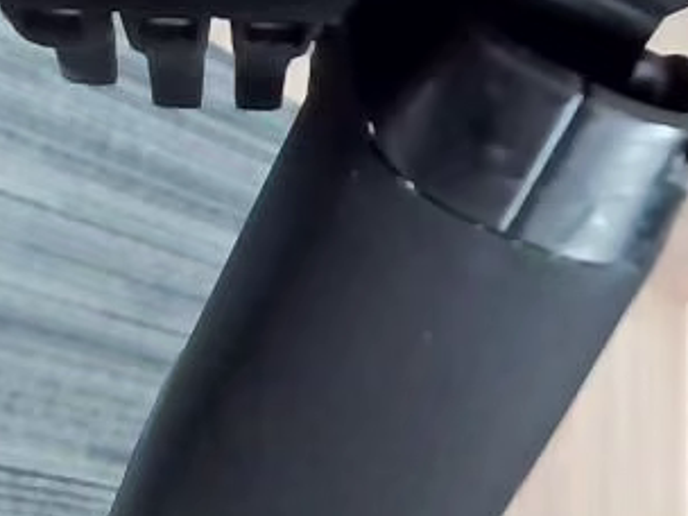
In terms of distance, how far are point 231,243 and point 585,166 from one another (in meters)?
0.539

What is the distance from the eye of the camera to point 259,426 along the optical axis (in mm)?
53

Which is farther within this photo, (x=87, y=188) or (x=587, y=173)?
(x=87, y=188)

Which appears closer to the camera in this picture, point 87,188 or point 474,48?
point 474,48

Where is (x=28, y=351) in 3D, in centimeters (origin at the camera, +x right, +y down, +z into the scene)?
(-22.8, 6.8, 47.4)

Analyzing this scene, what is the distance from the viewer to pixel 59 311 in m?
0.489

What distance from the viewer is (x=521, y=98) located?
0.145ft

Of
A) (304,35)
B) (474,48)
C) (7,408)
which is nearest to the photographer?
(474,48)

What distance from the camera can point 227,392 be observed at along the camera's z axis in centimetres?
5.4

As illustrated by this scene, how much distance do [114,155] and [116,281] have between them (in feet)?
0.339

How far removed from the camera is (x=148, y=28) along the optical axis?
0.380ft

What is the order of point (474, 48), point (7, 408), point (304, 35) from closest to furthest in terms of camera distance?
1. point (474, 48)
2. point (304, 35)
3. point (7, 408)

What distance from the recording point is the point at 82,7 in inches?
3.16

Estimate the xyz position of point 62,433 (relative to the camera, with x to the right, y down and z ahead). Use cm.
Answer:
(-20.3, 12.6, 47.8)

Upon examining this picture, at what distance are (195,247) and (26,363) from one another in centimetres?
15.7

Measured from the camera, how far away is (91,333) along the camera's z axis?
49.9cm

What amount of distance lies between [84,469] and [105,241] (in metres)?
0.169

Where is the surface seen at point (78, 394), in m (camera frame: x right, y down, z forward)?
(-0.196, 0.100, 0.487)

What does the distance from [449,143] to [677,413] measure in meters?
0.769

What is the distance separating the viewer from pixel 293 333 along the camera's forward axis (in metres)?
0.050

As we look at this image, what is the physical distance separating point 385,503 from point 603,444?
66.7cm

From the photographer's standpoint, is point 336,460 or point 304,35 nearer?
point 336,460

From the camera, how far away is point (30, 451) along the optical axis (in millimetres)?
465
